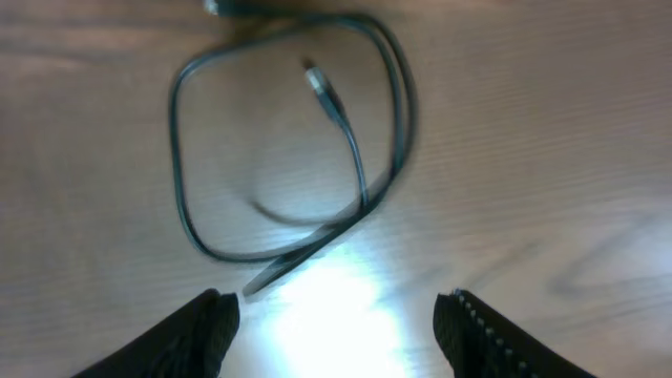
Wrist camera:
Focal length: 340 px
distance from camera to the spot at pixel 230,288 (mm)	240
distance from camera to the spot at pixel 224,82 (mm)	213
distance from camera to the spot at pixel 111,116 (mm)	207
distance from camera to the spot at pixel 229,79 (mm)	214
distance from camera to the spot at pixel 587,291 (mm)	292
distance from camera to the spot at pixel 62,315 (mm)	225
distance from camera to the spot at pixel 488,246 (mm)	268
